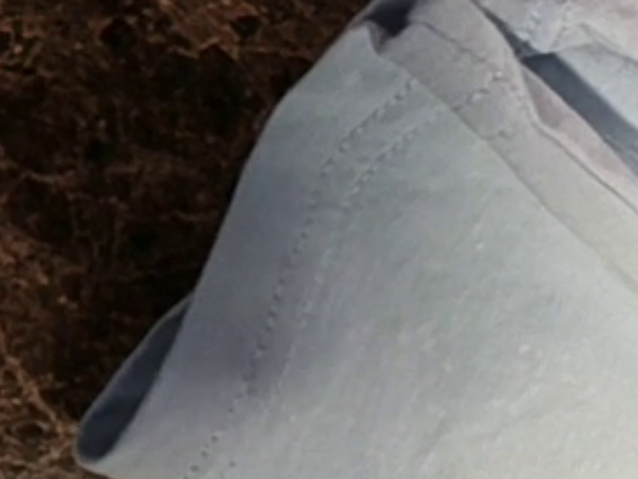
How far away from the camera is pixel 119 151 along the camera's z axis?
0.114 m

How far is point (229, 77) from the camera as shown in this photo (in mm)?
120

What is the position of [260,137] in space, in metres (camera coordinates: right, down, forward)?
(-0.009, -0.017, 0.125)

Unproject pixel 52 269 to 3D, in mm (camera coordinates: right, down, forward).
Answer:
(-41, 5, 113)

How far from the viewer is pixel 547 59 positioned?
0.140 meters

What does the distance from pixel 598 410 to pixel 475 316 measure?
49 millimetres

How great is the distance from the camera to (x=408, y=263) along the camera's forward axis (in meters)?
0.129

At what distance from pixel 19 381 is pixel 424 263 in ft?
0.228

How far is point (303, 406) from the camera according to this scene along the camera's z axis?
126 mm

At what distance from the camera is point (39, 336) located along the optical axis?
0.114 meters

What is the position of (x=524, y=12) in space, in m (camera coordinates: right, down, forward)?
(0.035, -0.036, 0.119)

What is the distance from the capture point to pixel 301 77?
0.413ft

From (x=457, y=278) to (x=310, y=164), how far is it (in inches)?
1.47

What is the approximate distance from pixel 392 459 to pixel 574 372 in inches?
1.82

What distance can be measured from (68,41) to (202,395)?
5.8 centimetres

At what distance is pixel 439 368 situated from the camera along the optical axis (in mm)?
140

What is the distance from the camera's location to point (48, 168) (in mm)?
110
